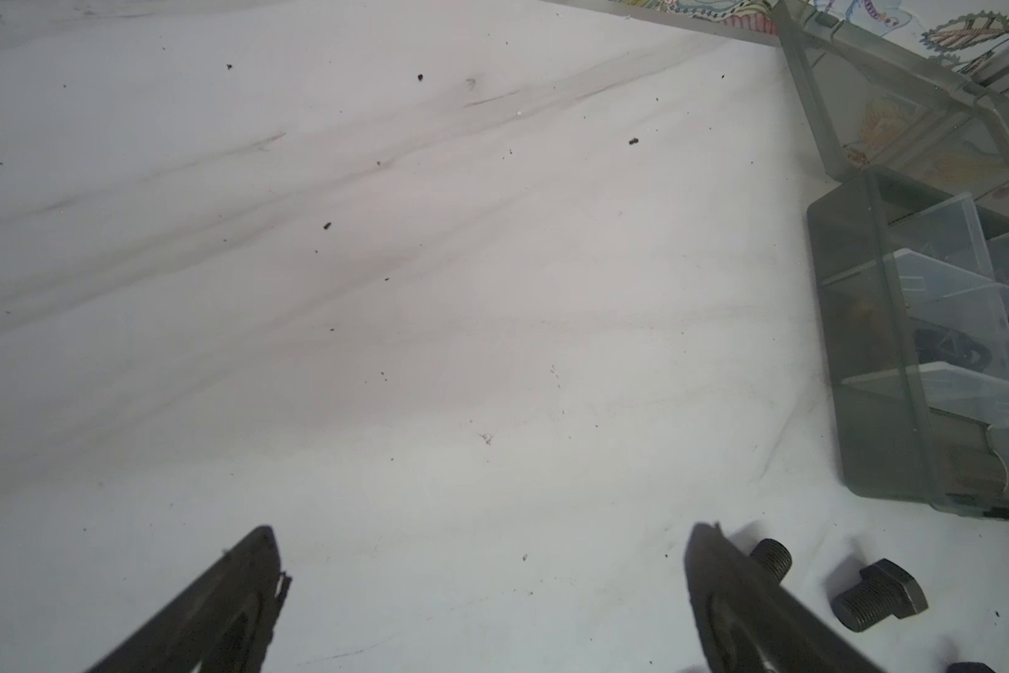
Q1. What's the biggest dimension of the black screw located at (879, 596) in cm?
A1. 4.4cm.

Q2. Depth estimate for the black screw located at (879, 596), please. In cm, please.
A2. 21.5cm.

